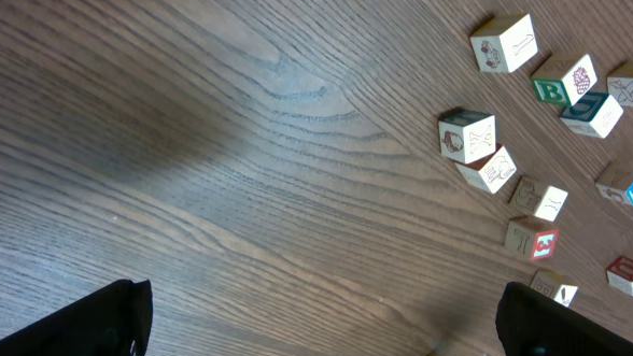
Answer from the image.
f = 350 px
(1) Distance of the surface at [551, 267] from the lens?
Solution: 41.7 centimeters
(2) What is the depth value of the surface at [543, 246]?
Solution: 34.3 centimeters
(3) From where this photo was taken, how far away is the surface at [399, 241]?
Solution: 31.5 centimeters
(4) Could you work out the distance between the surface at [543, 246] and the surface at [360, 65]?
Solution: 25.9 centimeters
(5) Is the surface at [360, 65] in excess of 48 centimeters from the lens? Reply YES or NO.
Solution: NO
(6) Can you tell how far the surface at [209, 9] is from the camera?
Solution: 20.4 centimeters
